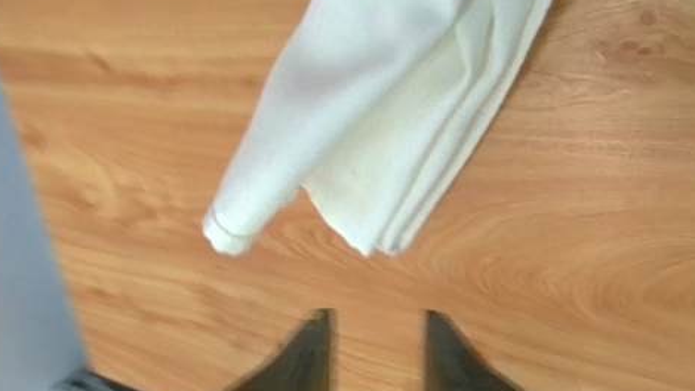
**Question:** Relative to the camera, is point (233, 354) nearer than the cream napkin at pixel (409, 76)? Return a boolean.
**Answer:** False

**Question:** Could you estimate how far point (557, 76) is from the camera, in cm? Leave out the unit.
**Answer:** 24.6

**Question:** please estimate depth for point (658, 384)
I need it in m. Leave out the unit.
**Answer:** 0.266

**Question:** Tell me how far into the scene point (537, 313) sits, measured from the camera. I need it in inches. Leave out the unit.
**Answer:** 11.3

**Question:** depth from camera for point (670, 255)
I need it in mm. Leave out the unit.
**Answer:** 245

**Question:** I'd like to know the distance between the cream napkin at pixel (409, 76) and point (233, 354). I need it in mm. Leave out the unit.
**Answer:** 257

